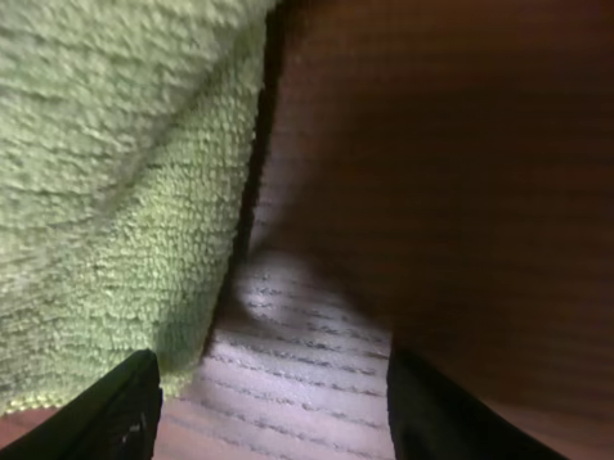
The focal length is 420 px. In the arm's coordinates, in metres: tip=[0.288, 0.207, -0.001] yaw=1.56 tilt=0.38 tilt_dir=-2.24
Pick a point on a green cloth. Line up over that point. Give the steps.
Green cloth: at (58, 109)
Going straight down, the gripper lands at: (279, 360)
Gap right in the image ≈ -0.032 m
Gap up in the image ≈ 0.059 m
Image right, in the arm's axes = (cos(yaw), sin(yaw)) = (cos(1.56), sin(1.56)) = (0.011, 1.000)
Image up, in the arm's axes = (-sin(yaw), cos(yaw)) = (-1.000, 0.011)
Move = gap right × image right + gap up × image up = -0.032 × (0.011, 1.000) + 0.059 × (-1.000, 0.011) = (-0.059, -0.031) m
Goal = tip + move = (0.288, 0.207) + (-0.059, -0.031) = (0.229, 0.176) m
Distance to move = √((-0.059)² + (-0.031)²) = 0.067 m
Lined up already (within 0.02 m)? 0.067 ≥ 0.02, so no
